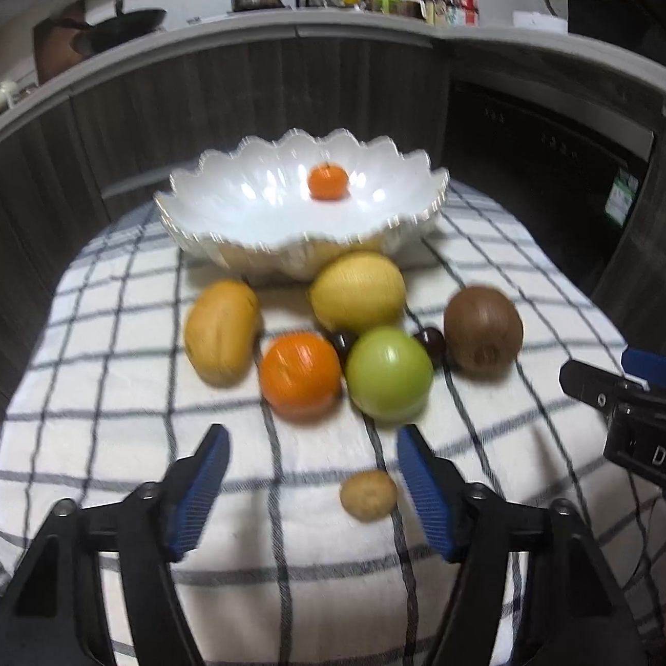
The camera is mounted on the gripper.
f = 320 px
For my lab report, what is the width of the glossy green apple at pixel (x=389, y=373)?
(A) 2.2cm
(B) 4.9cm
(B) 4.9cm
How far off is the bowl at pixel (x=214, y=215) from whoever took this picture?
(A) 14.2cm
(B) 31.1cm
(B) 31.1cm
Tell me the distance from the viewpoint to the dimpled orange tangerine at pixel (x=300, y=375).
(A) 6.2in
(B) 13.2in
(A) 6.2in
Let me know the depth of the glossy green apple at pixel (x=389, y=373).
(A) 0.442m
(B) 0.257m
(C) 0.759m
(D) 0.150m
(D) 0.150m
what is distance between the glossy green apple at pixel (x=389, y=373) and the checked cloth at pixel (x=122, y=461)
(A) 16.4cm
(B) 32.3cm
(A) 16.4cm
